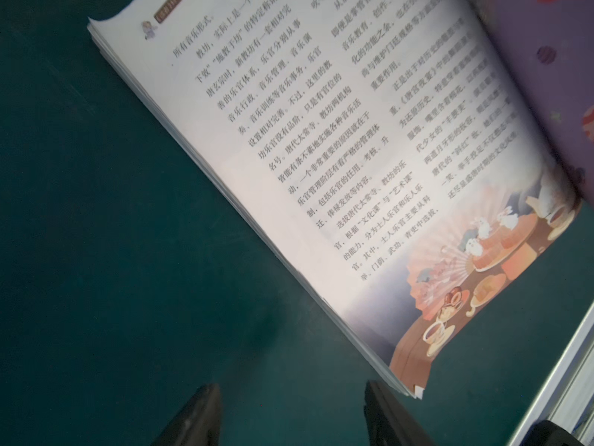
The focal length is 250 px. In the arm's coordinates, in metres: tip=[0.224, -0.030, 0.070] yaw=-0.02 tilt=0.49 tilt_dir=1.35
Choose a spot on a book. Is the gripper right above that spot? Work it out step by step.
Book: at (351, 116)
Spot straight below the gripper: (285, 321)
Gap right in the picture ≈ 0.036 m
Gap up in the picture ≈ 0.111 m
Picture right, in the arm's axes = (cos(yaw), sin(yaw)) = (cos(-0.02), sin(-0.02)) = (1.000, -0.020)
Picture up, in the arm's axes = (-sin(yaw), cos(yaw)) = (0.020, 1.000)
Move = gap right × picture right + gap up × picture up = 0.036 × (1.000, -0.020) + 0.111 × (0.020, 1.000) = (0.038, 0.110) m
Target = tip + move = (0.224, -0.030) + (0.038, 0.110) = (0.262, 0.080) m
Length of the move = √(0.038² + 0.110²) = 0.116 m
Lined up (within 0.02 m)? 0.116 ≥ 0.02, so no
